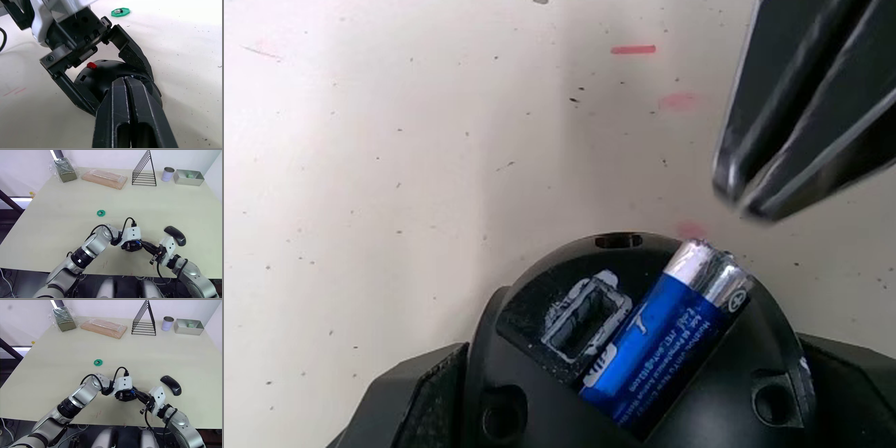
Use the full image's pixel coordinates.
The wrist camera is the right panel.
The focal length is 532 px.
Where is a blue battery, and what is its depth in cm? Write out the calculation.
Location: (665, 344)
Edge pixels: (610, 414), (727, 254)
Size in the image = sqrt((727 - 610)^2 + (414 - 254)^2) = 198 px
Actual size ≈ 3.1 cm
Distance = focal length * actual size / size in the image = 532 * 3.1 / 198 = 8.3 cm
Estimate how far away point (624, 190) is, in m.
0.119
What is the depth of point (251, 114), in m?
0.133
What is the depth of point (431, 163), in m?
0.125
